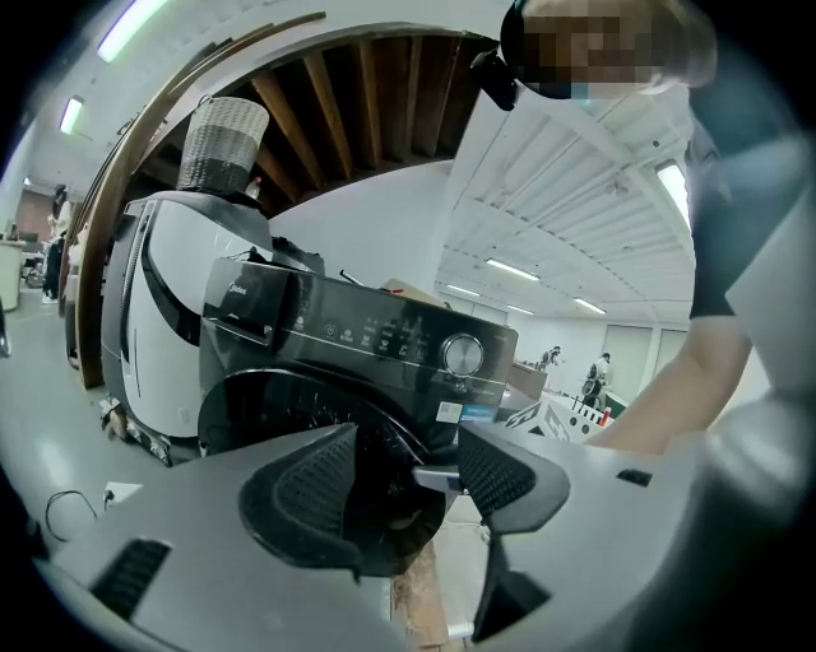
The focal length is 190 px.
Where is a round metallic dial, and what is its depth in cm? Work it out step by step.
Pixel: (462, 355)
Edges: (462, 333), (462, 376)
Span in the image = 376 - 333 = 43 px
Physical span: about 6.4 cm
Distance = focal length * physical span / span in the image = 190 * 6.4 / 43 = 28.3 cm
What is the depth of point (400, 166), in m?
1.53
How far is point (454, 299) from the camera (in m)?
6.10
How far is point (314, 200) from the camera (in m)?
1.51
